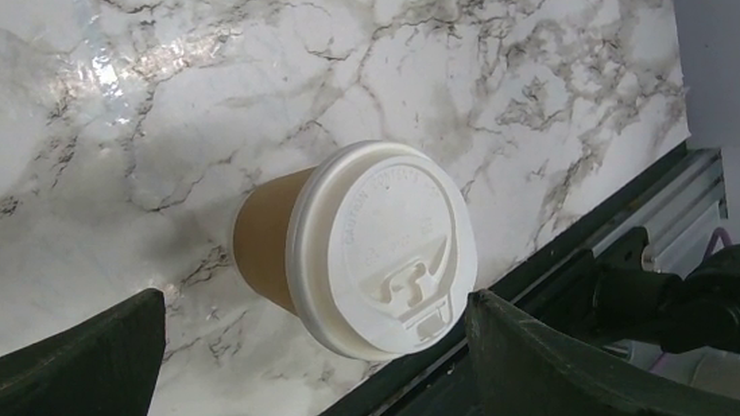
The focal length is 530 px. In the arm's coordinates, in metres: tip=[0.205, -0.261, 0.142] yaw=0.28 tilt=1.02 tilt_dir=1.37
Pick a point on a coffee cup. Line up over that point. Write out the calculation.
Coffee cup: pixel (264, 251)
Going straight down, the gripper lands at: (163, 271)
Gap right in the picture ≈ 0.026 m
Gap up in the picture ≈ 0.010 m
Picture right, in the arm's axes = (cos(yaw), sin(yaw)) = (cos(0.28), sin(0.28)) = (0.961, 0.276)
Picture up, in the arm's axes = (-sin(yaw), cos(yaw)) = (-0.276, 0.961)
Move = gap right × picture right + gap up × picture up = 0.026 × (0.961, 0.276) + 0.010 × (-0.276, 0.961) = (0.022, 0.017) m
New position = tip + move = (0.205, -0.261) + (0.022, 0.017) = (0.227, -0.244) m
Distance to move = √(0.022² + 0.017²) = 0.028 m
Lined up to begin with (within 0.02 m)? 0.028 ≥ 0.02, so no
